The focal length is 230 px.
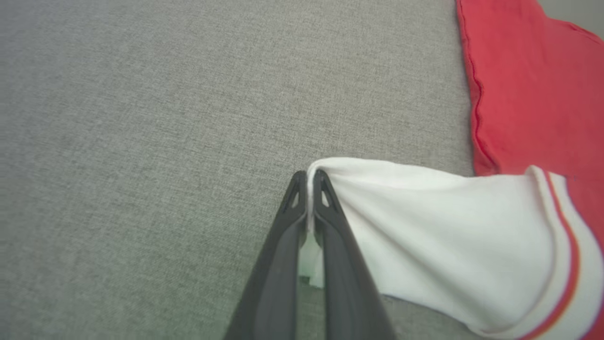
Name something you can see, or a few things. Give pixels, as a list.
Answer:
- white sleeve [425, 222]

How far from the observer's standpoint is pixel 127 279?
0.097 m

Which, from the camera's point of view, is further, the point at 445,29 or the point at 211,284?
the point at 445,29

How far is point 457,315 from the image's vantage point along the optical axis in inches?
3.97

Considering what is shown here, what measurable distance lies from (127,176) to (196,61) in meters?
0.084

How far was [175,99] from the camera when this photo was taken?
135mm

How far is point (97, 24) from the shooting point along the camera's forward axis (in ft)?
0.533

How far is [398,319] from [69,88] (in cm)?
21.9

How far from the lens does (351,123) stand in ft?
0.451

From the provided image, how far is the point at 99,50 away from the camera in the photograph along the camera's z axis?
0.490ft

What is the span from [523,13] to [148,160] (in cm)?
34.9

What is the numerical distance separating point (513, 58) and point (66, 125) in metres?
0.320

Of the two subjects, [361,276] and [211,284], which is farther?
[211,284]

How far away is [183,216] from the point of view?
0.108 m

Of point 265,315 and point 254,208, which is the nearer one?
point 265,315

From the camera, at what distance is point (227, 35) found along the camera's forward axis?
0.164m

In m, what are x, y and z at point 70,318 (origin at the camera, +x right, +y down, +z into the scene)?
(-0.097, 0.066, 0.089)

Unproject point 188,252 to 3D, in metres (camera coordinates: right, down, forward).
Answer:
(-0.051, 0.041, 0.103)
